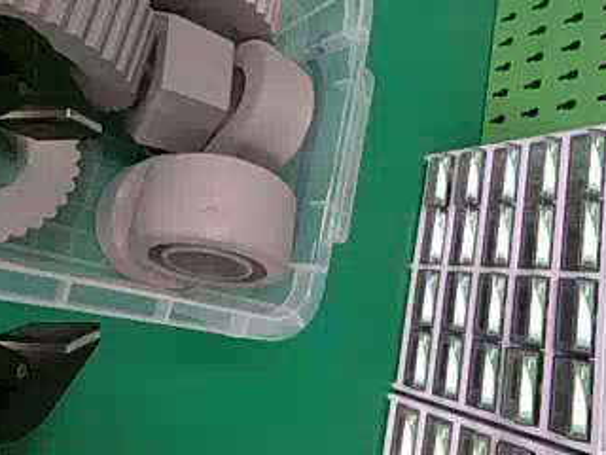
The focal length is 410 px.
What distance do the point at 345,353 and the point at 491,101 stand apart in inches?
20.52

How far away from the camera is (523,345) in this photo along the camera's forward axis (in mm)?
446

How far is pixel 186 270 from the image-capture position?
256mm

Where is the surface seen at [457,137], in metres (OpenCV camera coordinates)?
(0.245, -0.144, 0.671)

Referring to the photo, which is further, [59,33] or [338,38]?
[338,38]

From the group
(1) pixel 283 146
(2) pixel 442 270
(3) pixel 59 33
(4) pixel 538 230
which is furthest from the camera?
(2) pixel 442 270

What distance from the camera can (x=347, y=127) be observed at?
288 millimetres

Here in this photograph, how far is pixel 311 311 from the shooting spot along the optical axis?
262 millimetres

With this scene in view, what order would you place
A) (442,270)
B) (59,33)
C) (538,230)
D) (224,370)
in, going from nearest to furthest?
1. (59,33)
2. (224,370)
3. (538,230)
4. (442,270)

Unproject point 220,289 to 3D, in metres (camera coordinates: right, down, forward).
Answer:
(-0.056, 0.042, 0.274)

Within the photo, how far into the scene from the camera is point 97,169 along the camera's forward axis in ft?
0.983

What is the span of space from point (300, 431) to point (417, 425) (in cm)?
15.7

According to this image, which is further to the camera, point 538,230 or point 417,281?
point 417,281

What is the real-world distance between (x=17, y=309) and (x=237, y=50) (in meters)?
0.242

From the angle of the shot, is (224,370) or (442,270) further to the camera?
(442,270)

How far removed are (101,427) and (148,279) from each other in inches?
4.97

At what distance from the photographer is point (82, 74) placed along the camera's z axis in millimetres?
226

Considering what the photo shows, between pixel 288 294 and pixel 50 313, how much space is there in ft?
0.568

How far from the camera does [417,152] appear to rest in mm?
599

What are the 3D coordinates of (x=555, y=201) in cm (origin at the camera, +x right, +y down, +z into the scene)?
(27.7, -2.8, 46.5)

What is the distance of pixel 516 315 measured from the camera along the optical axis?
18.26 inches

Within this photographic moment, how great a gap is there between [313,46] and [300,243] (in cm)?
17.0

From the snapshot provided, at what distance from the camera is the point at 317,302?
26.5 cm
